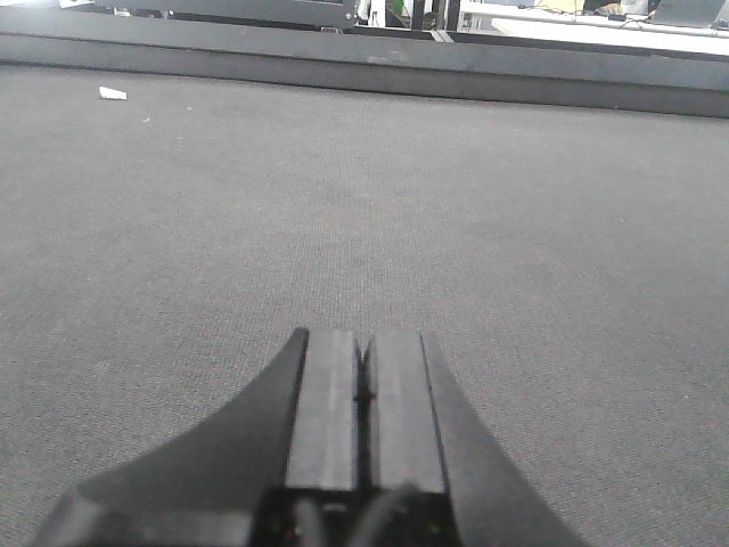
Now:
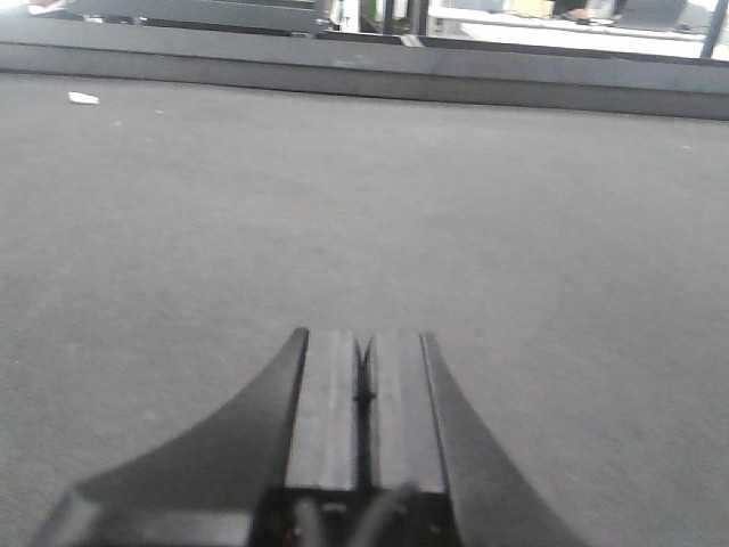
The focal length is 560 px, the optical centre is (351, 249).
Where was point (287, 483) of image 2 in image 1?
on the gripper
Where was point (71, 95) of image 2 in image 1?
[100, 90]
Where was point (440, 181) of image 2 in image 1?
[482, 187]
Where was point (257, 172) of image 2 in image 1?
[289, 174]
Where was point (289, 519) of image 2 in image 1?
on the gripper
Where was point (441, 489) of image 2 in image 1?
on the gripper
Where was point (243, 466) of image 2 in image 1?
on the gripper
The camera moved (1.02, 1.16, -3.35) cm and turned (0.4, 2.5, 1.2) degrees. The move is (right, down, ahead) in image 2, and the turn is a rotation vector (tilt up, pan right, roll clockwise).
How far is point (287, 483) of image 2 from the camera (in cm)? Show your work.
In image 1: it moves with the camera, so can't triangulate
Depth ≈ 7.4 cm
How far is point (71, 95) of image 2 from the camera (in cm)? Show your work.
In image 1: (100, 90)
Lens distortion: small
With the camera's turn undone = (100, 90) rotated by (-0.4, -2.5, -1.2) degrees = (67, 97)
Parallax in x = 67 − 71 = -4 px, too small to triangulate
Depth ≈ 78.5 cm
